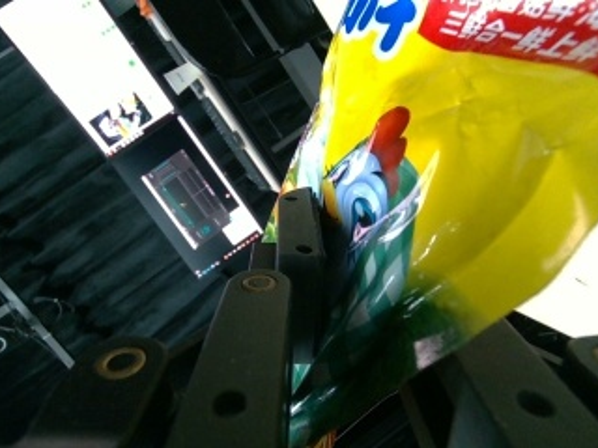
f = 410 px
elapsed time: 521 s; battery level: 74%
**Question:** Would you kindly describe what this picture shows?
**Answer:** A black gripper is holding a shiny, mostly yellow package with a cartoon bird on it, with lit screens in the dark background.

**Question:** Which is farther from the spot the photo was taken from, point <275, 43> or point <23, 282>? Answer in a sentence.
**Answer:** Between point <275, 43> and point <23, 282>, the object deeper in the scene is point <23, 282>.

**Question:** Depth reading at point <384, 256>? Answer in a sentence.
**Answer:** The distance between the lens and point <384, 256> is 3.0 inches.

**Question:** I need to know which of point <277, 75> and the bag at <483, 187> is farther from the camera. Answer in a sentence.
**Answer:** As for point <277, 75> and the bag at <483, 187>, the farther away is point <277, 75>.

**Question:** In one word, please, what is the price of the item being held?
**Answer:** Unknown

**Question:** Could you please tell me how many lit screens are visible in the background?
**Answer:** There are two lit screens visible in the background.

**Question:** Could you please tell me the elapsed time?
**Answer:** The elapsed time is 521 seconds.

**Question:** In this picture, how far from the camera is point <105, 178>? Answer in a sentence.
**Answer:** Along the camera's viewing axis, point <105, 178> is 86.9 inches out.

